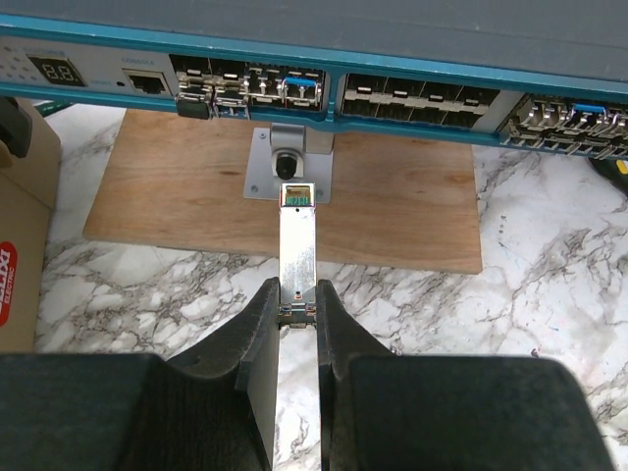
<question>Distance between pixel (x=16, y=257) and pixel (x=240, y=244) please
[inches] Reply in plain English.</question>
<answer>Straight line: 8.4 inches.</answer>
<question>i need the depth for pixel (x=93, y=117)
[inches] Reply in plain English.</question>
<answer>19.6 inches, roughly.</answer>
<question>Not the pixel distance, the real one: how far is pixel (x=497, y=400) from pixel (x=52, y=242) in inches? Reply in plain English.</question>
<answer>Best guess: 20.0 inches.</answer>
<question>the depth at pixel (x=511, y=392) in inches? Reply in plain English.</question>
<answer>It's about 1.3 inches away.</answer>
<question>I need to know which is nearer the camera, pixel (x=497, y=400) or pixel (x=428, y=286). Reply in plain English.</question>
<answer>Pixel (x=497, y=400) is nearer.</answer>
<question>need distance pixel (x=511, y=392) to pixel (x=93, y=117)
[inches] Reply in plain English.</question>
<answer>It's about 23.1 inches.</answer>
